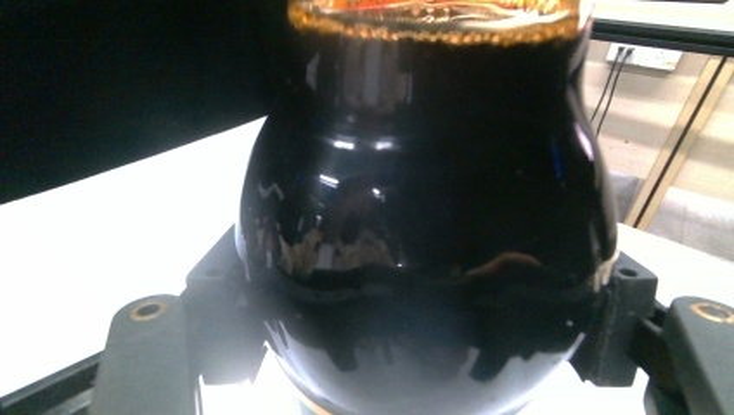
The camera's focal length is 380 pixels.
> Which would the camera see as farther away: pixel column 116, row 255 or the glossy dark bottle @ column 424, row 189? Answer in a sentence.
Pixel column 116, row 255 is the farther one.
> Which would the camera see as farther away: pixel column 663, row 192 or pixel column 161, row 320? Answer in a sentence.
Pixel column 663, row 192 is the farther one.
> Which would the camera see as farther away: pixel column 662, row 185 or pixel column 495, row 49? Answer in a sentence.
Pixel column 662, row 185 is the farther one.
